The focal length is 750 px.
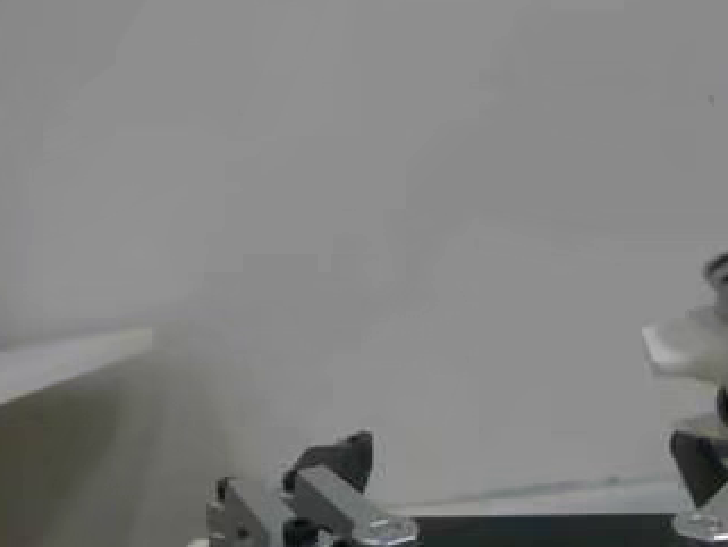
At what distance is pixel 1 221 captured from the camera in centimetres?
78.9

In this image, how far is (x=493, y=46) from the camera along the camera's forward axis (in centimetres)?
64.0

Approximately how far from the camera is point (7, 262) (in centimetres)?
79.1

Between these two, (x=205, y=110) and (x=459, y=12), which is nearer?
(x=459, y=12)

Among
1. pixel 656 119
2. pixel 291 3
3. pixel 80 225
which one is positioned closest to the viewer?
pixel 656 119

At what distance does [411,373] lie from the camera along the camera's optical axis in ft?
2.280

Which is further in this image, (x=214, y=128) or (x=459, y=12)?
(x=214, y=128)

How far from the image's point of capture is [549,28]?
2.051 feet

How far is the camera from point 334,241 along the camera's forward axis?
0.699m

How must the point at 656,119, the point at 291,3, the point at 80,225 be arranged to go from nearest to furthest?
the point at 656,119
the point at 291,3
the point at 80,225

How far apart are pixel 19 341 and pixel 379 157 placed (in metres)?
0.406

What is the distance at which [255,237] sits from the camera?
2.360ft

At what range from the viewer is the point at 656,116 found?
608 mm

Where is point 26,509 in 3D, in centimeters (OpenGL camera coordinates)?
(-33.7, -23.9, -81.8)

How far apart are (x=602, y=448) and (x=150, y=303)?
1.472ft

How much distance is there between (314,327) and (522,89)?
0.289m

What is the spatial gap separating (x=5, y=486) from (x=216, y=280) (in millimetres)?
317

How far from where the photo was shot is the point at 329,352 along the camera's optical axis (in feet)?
2.340

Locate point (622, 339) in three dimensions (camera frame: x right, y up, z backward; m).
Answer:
(0.231, -0.059, -0.639)

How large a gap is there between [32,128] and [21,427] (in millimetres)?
297

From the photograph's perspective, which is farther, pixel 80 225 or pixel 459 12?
pixel 80 225

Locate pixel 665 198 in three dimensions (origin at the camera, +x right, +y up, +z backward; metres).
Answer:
(0.261, 0.065, -0.614)

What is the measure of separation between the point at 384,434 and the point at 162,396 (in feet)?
0.727
